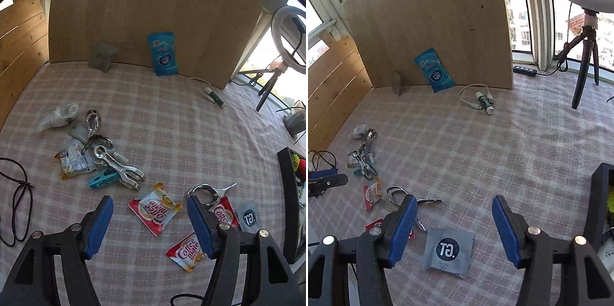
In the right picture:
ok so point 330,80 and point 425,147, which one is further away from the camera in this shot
Point 330,80.

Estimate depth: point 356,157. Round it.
36 cm.

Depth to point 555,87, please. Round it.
35 cm.

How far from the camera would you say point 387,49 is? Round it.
42 cm.

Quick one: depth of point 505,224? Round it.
9 cm.

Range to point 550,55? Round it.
36 cm.

